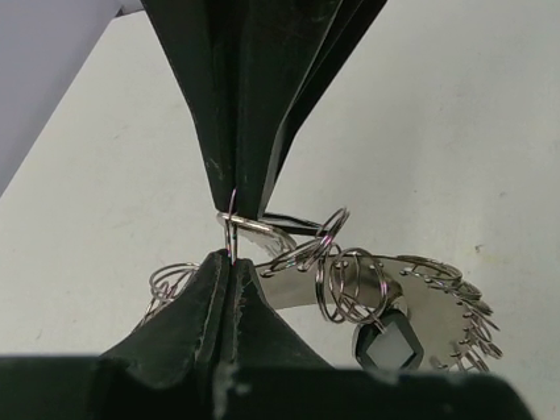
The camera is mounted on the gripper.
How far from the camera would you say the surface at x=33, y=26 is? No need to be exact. 73 cm
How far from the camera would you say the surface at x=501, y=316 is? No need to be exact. 33 cm
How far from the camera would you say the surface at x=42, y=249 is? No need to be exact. 56 cm
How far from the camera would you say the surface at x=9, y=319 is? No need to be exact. 52 cm
